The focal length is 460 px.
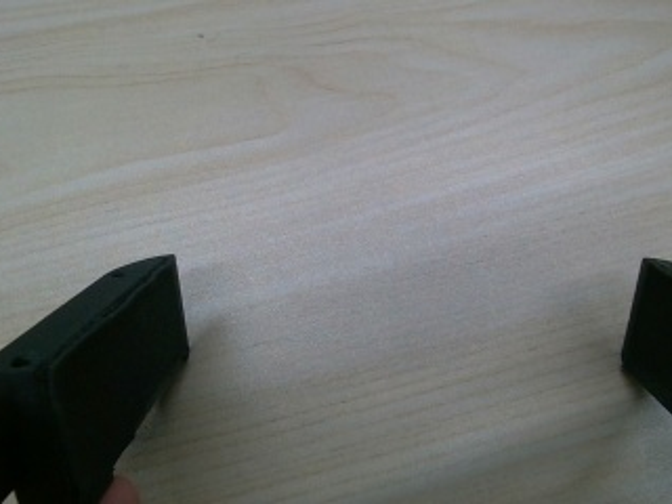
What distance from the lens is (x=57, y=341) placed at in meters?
0.066

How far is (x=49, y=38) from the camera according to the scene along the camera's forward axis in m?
0.184

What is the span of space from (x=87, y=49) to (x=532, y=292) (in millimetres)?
186

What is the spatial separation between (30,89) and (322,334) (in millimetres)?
144

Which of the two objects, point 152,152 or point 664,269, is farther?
point 152,152

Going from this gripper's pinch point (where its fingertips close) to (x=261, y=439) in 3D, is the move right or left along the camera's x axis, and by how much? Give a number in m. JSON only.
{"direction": "left", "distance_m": 0.036}

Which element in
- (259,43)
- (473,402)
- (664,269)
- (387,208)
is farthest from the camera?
(259,43)

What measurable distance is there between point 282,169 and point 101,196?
0.060m

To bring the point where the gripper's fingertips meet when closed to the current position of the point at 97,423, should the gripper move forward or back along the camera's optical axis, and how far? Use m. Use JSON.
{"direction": "back", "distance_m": 0.040}

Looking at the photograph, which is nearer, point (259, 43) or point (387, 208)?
point (387, 208)

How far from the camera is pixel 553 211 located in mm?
145

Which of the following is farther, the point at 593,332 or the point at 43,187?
the point at 43,187

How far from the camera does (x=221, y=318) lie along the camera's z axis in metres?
0.136

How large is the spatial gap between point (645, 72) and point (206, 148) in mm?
165

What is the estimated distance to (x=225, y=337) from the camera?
0.440 ft

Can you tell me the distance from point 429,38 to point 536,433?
145 millimetres

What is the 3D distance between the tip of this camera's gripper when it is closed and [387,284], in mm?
28

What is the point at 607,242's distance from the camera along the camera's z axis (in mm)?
140

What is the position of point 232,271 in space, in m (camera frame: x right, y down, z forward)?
(-0.032, 0.006, 0.142)

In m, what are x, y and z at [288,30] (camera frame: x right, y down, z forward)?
(-0.018, -0.088, 0.181)

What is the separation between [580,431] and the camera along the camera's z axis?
0.390 feet

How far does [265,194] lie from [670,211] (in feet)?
0.439

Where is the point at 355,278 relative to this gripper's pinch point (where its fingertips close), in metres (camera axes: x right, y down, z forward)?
(-0.010, 0.006, 0.028)

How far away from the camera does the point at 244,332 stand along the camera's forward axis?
0.440 feet

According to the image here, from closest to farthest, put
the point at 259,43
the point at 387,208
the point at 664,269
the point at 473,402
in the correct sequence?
the point at 664,269, the point at 473,402, the point at 387,208, the point at 259,43

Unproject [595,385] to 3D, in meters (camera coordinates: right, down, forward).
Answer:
(0.073, 0.038, 0.123)

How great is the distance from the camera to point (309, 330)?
134 millimetres
